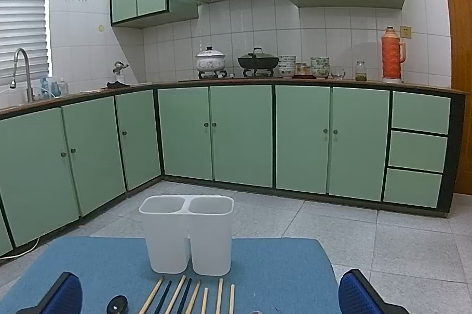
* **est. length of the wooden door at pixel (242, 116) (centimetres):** 67.8
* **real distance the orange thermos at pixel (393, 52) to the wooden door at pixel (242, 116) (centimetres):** 107.0
